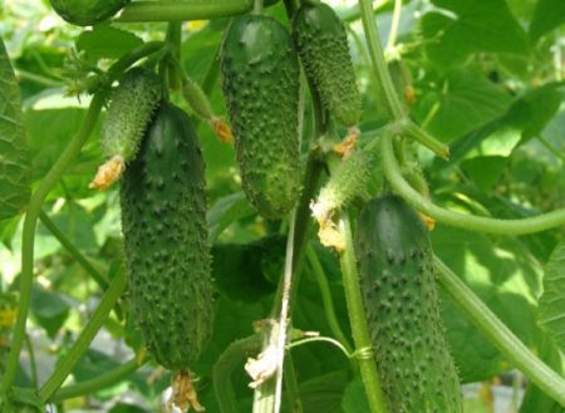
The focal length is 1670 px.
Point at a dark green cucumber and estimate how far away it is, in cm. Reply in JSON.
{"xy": [168, 241], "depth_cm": 67.5}
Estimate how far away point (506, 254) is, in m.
0.925
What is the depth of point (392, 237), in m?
0.665
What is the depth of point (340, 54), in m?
0.679
